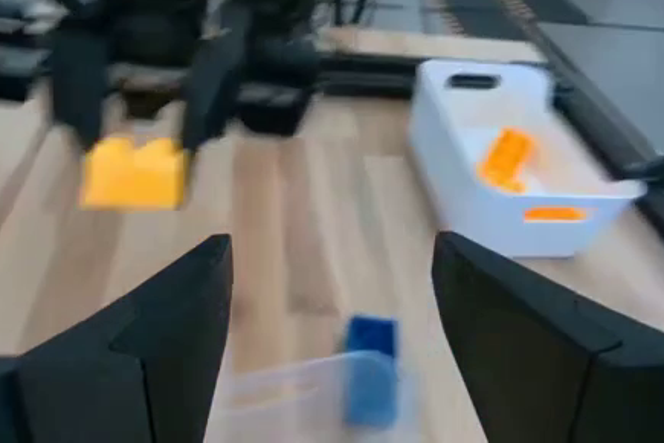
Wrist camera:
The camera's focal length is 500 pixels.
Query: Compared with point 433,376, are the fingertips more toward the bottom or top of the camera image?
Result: The fingertips are nearer the top of the camera image than point 433,376.
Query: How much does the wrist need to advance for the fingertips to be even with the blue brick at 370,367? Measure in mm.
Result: 114 mm forward.
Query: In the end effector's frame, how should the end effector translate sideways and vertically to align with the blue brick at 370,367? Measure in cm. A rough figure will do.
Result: Move 3 cm right and 13 cm down.
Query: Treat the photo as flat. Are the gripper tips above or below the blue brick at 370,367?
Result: In the photo, the gripper tips are above the blue brick at 370,367.
